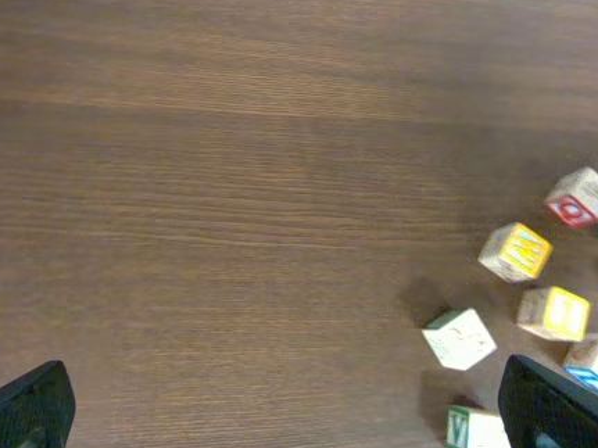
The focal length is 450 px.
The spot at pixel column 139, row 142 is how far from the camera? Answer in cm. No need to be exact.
roughly 33 centimeters
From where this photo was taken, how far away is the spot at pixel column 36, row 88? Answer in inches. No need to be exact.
roughly 13 inches
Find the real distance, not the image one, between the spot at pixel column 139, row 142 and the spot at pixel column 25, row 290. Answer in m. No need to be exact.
roughly 0.13 meters
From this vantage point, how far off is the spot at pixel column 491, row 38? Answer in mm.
roughly 402 millimeters
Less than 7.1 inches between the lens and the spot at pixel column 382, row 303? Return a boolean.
false
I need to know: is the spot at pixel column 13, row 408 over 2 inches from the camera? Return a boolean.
true
